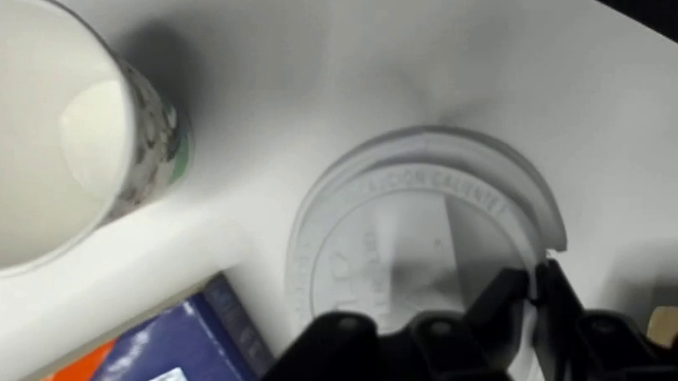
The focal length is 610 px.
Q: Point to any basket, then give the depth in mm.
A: I don't see the basket anywhere in the frame.
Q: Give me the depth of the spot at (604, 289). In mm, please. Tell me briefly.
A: Roughly 308 millimeters from the viewpoint.
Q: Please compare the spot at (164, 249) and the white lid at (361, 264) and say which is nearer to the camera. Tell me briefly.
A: Going with the white lid at (361, 264).
